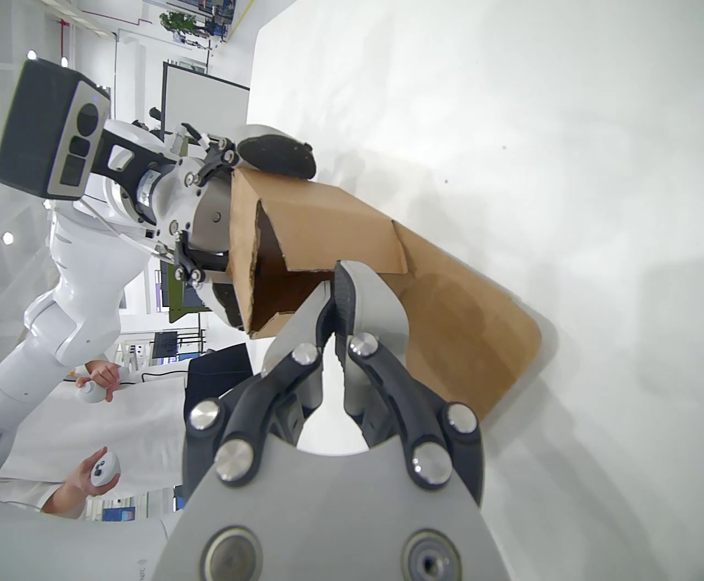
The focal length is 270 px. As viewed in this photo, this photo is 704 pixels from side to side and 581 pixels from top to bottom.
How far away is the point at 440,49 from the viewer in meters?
0.120

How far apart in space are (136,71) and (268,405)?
677.7 cm

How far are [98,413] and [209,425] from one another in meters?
0.986

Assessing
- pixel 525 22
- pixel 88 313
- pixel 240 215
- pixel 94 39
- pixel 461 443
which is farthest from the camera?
pixel 94 39

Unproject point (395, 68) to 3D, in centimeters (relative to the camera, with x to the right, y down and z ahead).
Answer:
(2.9, -12.1, 14.9)

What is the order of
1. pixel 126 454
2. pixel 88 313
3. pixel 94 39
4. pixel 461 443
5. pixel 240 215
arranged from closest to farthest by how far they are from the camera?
pixel 461 443 → pixel 240 215 → pixel 88 313 → pixel 126 454 → pixel 94 39

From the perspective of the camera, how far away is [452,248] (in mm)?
119

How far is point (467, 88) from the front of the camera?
10.9 cm

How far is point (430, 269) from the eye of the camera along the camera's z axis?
4.94 inches

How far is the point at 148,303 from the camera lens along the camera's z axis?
4640 millimetres

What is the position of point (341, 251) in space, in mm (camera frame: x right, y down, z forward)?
(-2, -11, 125)

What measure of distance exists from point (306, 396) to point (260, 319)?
0.078 metres

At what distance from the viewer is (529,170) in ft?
0.292

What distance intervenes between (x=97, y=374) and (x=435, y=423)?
2.939ft

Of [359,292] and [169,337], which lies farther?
[169,337]

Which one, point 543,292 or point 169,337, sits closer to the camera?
point 543,292

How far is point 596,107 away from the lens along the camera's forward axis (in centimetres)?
7.1

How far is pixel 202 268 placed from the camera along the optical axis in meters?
0.183

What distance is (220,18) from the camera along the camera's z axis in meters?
3.222

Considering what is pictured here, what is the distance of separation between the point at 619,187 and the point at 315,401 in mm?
111

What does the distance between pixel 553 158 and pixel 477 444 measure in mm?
91

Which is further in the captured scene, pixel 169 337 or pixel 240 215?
pixel 169 337

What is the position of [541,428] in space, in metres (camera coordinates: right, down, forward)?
(0.069, 0.054, 0.086)
